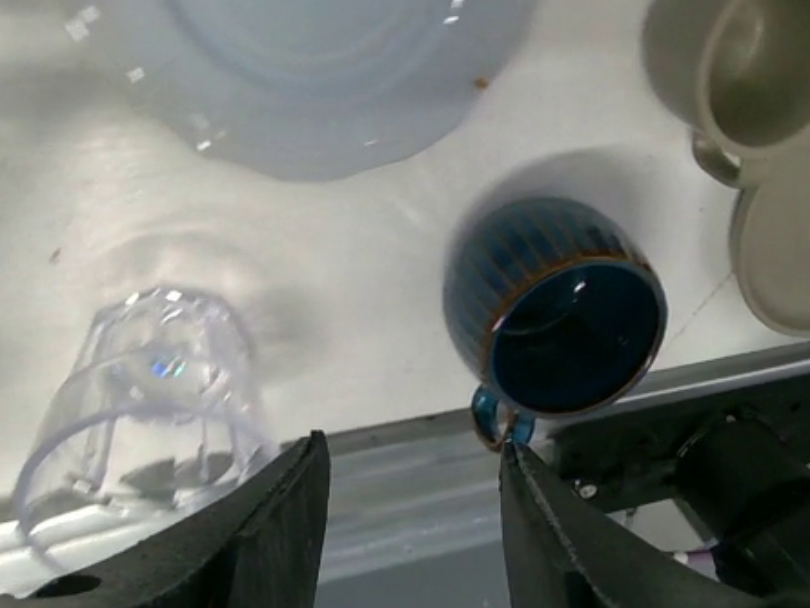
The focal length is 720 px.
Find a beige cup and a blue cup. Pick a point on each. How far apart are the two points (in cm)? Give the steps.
Beige cup: at (758, 31), depth ≈ 27.5 cm
Blue cup: at (556, 301), depth ≈ 32.5 cm
Difference in the image plane ≈ 12.3 cm
Depth difference = 32.5 - 27.5 = 5.0 cm
Total distance = sqrt(difference in the image plane^2 + depth difference^2) = sqrt(12.3^2 + 5.0^2) = 13.3 cm
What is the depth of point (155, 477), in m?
0.33
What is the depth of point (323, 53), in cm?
24.0
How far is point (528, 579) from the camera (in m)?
0.10
